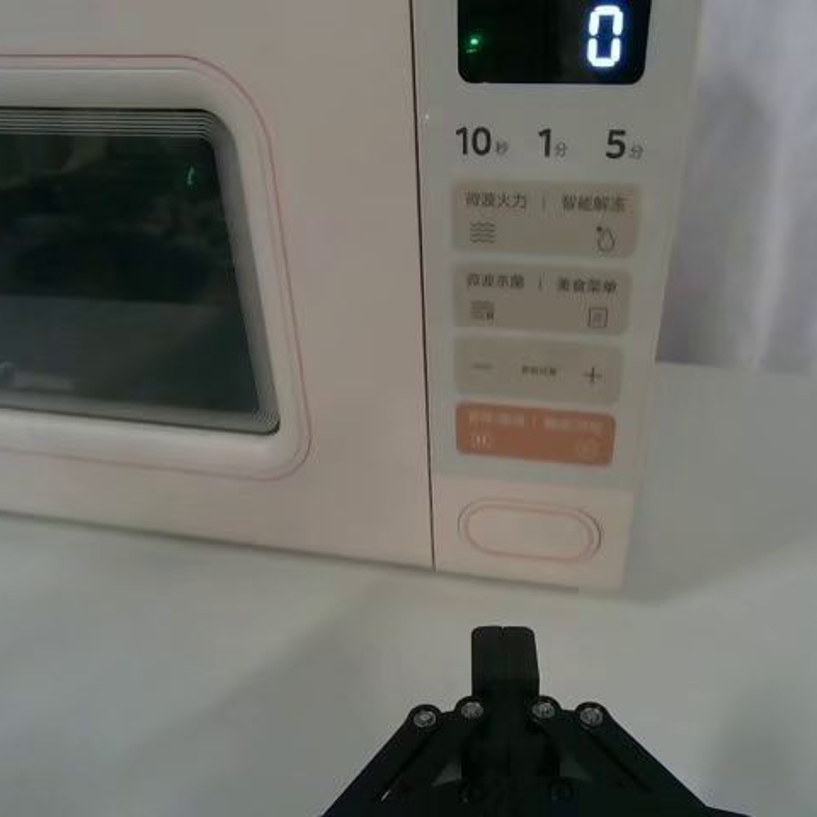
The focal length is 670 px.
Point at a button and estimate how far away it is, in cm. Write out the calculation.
Pixel: (531, 531)
Endpoints: (459, 525), (600, 537)
Size in pixels = √((600 - 459)² + (537 - 525)²) = 142 px
Actual size ≈ 5.8 cm
Depth = focal length × actual size / size in pixels = 670 × 5.8 / 142 = 27.4 cm
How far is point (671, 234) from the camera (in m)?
0.21
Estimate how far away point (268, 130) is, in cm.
21.4
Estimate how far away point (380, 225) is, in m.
0.22
